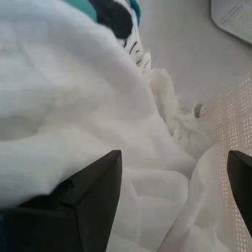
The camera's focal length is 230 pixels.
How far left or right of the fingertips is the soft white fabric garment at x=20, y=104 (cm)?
5.9 centimeters left
